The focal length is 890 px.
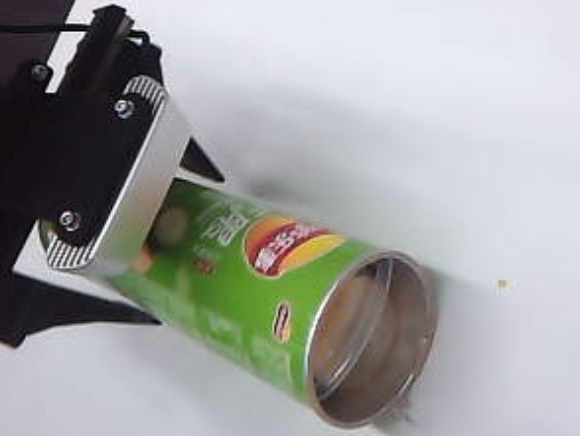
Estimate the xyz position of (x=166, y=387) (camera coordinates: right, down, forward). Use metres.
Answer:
(-0.063, 0.086, 0.470)

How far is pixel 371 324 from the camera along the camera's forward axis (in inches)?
14.16

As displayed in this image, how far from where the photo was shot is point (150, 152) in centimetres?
32.7

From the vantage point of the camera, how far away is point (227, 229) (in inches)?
13.70

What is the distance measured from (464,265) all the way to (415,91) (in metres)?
0.091

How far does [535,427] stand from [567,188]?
0.092 metres

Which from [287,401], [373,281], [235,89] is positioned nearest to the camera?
[373,281]

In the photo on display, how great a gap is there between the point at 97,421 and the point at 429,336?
0.695ft

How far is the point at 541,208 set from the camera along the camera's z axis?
36.1 centimetres

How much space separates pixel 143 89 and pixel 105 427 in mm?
223

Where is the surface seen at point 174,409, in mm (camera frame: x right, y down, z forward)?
(-58, 96, 462)

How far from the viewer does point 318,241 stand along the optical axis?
0.330 metres

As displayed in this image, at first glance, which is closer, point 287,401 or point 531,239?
point 531,239

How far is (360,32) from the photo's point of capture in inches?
17.94

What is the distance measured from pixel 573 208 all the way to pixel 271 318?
12.8cm

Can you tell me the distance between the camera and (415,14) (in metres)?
0.435

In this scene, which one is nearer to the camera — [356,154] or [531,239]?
[531,239]

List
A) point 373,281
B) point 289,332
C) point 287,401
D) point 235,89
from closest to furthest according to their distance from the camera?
1. point 289,332
2. point 373,281
3. point 287,401
4. point 235,89

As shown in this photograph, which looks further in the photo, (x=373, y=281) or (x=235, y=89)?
(x=235, y=89)

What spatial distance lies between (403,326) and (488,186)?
0.227 feet

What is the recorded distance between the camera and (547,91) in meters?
0.375

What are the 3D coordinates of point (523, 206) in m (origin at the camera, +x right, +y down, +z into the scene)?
(0.095, -0.005, 0.367)

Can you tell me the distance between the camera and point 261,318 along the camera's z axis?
32.0 centimetres
